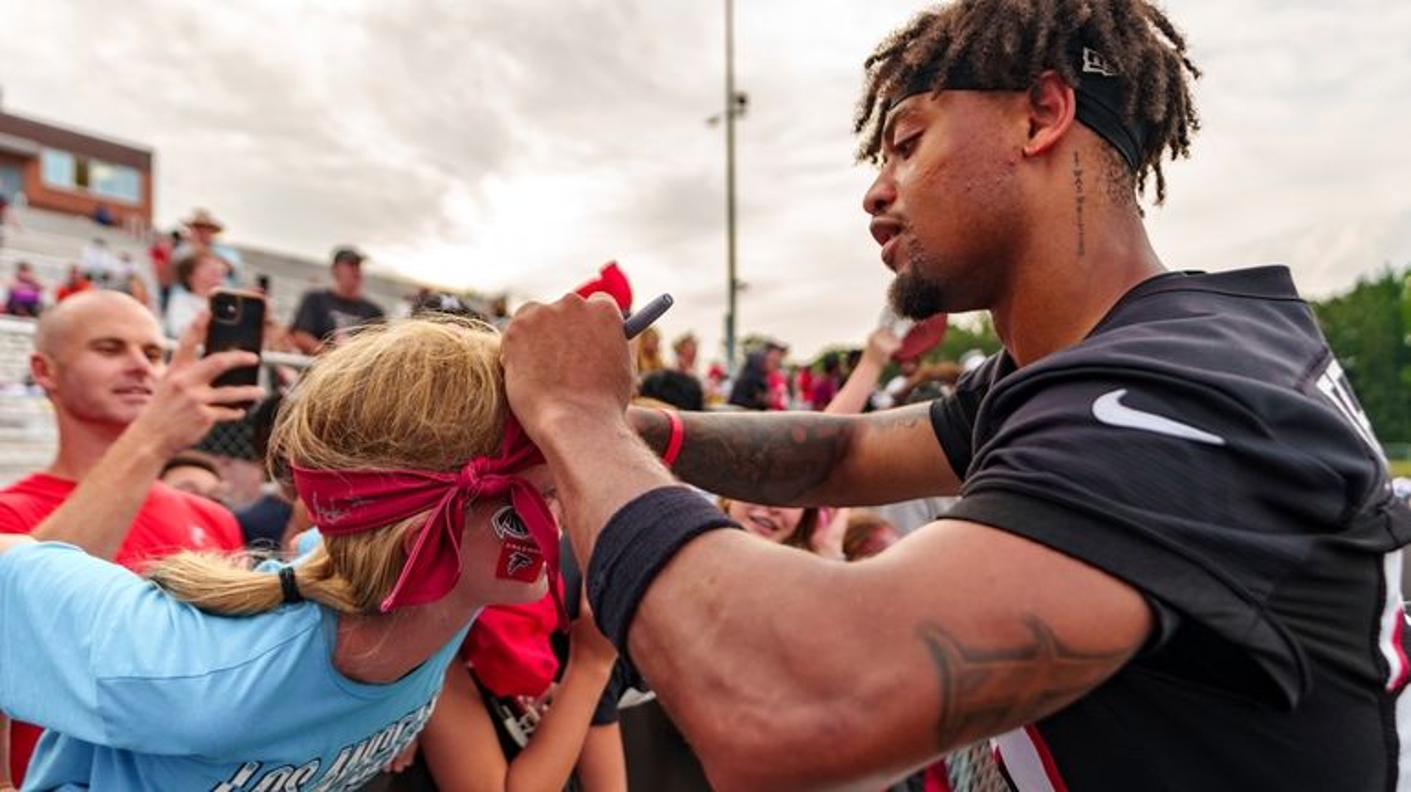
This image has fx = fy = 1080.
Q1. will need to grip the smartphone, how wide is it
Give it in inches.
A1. 2.9 inches.

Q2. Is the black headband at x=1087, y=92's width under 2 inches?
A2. Nope.

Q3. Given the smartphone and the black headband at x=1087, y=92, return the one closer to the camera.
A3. The black headband.

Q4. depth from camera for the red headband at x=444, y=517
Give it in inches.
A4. 34.7 inches.

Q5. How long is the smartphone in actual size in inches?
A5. 4.7 inches.

